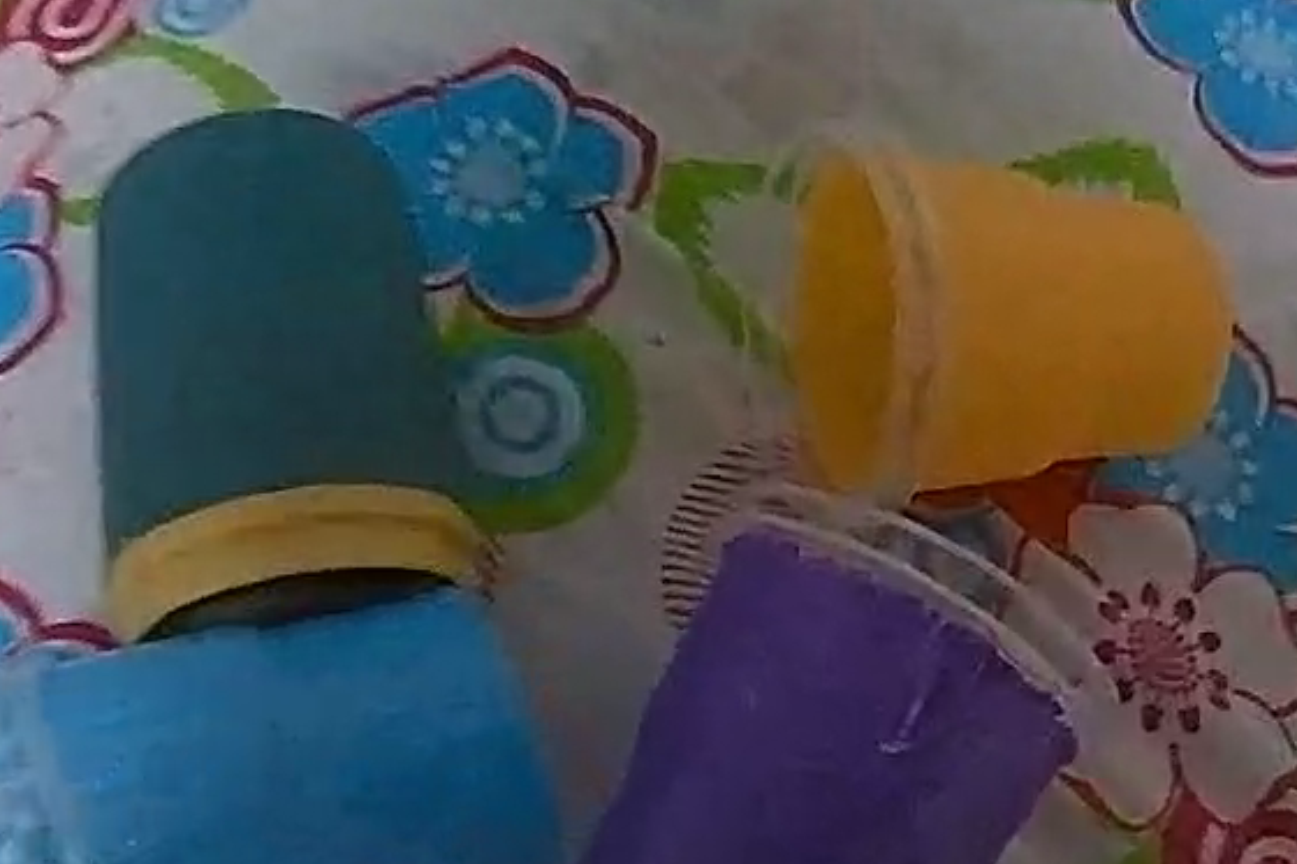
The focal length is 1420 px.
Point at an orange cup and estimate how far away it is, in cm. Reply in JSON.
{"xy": [992, 325], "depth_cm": 23.9}
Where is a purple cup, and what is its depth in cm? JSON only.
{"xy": [851, 733], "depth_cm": 20.7}
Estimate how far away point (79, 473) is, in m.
0.284
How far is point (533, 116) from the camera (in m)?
0.330
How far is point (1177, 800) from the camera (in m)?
0.269
